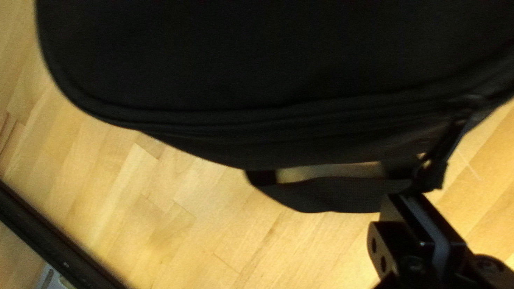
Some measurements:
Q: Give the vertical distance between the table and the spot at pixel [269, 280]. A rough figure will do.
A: 0 centimeters
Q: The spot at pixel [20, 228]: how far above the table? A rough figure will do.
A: 2 centimeters
